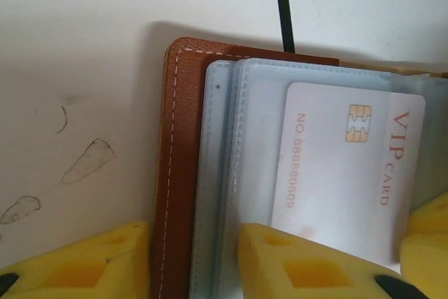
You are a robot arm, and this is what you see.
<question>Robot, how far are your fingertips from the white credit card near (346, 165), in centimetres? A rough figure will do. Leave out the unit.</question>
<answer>5</answer>
